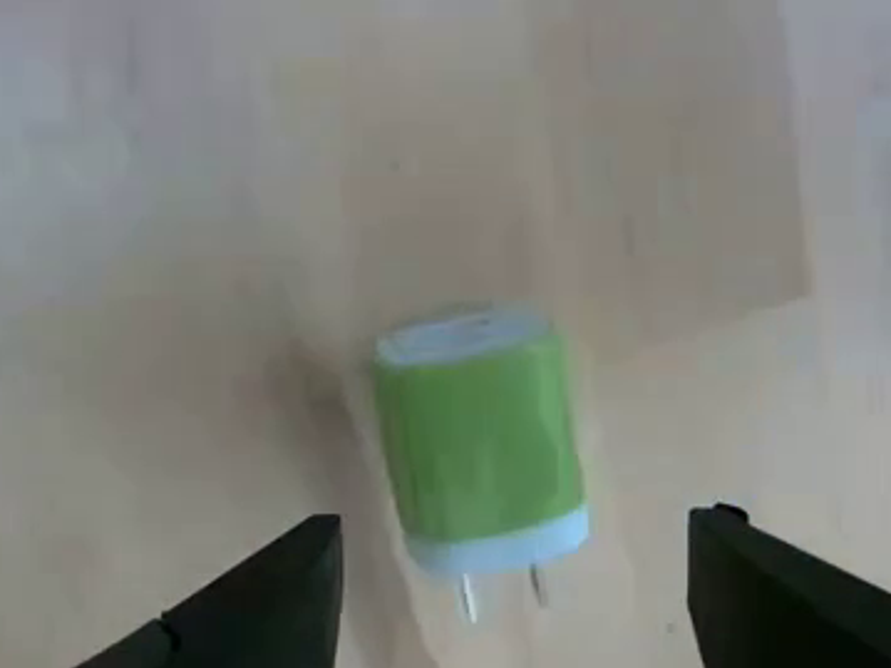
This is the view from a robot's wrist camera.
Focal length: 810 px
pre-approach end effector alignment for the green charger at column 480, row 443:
7 mm to the left and 7 mm up
